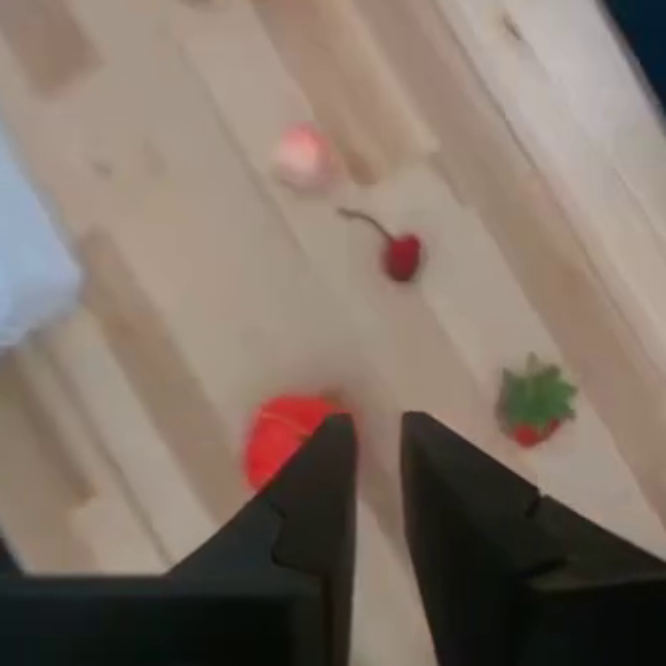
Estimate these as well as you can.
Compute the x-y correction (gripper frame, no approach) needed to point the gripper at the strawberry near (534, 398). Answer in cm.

10.1 cm right / 9.6 cm down

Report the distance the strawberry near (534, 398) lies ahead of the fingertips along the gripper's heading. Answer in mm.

200 mm

